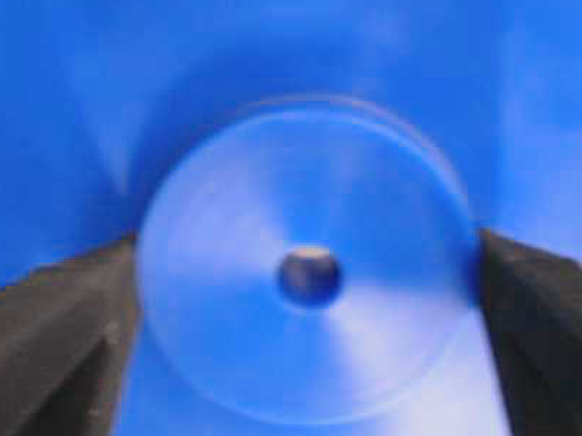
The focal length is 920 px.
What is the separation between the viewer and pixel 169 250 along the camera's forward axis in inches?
6.34

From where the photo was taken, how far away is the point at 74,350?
134 millimetres

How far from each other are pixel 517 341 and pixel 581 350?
2.8cm

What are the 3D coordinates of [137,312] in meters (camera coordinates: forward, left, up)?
(0.170, 0.028, -0.017)

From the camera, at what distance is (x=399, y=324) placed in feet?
0.538

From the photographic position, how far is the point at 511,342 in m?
0.142

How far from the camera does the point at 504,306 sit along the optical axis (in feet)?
0.470

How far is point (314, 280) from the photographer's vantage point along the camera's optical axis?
16.7cm

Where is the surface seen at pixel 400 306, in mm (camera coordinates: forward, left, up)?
(163, -19, -16)

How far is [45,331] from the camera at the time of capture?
0.123 meters

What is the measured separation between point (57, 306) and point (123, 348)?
0.113 feet

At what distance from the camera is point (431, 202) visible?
0.510 ft

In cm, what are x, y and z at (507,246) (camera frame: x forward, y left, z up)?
(14.9, -3.5, -0.5)

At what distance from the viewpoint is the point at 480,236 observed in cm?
15.7
